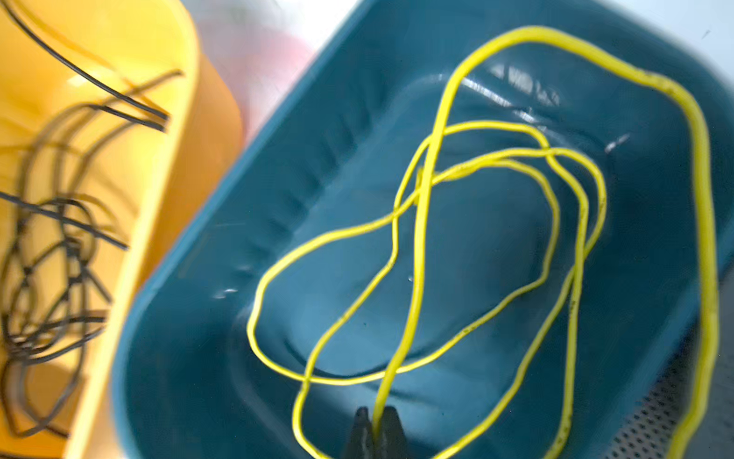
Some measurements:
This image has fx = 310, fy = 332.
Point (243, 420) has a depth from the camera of 6 in.
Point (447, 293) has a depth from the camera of 7 in.
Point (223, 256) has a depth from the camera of 6 in.
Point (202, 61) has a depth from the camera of 6 in.
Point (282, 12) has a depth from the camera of 9 in.
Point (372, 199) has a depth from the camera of 7 in.
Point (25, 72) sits 8 in from the camera.
